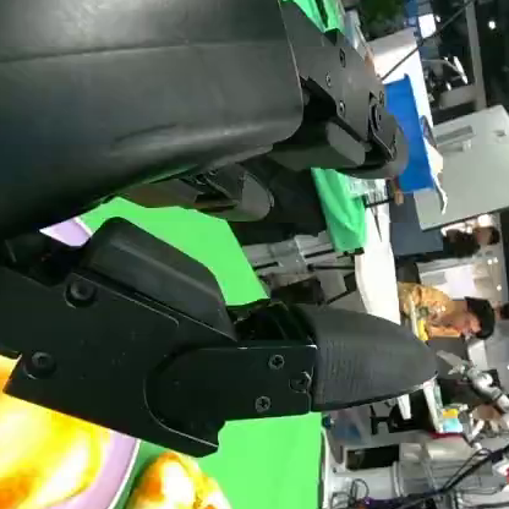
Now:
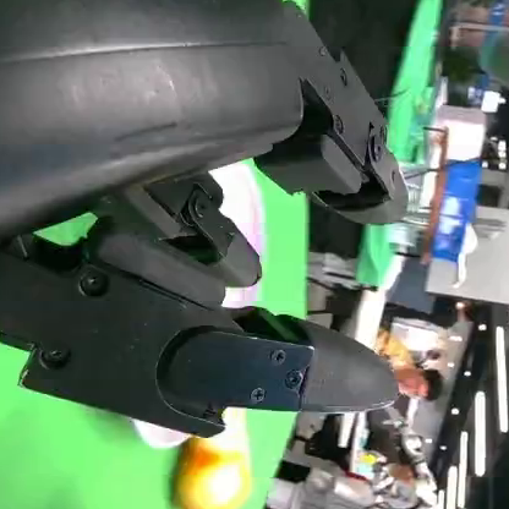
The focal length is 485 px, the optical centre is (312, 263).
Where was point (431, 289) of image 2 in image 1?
[426, 225]
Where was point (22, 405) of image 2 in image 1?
out of view
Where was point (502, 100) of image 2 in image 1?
[437, 19]
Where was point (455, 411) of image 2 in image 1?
out of view
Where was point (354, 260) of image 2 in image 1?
[325, 231]
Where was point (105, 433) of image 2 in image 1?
out of view
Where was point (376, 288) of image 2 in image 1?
[362, 249]
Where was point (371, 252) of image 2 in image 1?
[337, 216]
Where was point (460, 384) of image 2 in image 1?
out of view
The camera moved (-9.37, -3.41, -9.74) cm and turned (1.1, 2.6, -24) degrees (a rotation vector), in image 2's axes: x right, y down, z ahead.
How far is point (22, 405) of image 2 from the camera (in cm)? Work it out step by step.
Same point in image 1: out of view, so can't triangulate
Depth by eye ≈ 21.1 cm
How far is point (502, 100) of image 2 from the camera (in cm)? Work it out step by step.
Same point in image 1: (437, 19)
Lens distortion: small
Without the rotation = (437, 19) rotated by (-1.1, -2.6, 24) degrees = (498, 99)
Parallax in x = 498 - 502 = -4 px, too small to triangulate
Depth by eye ≈ 596.1 cm
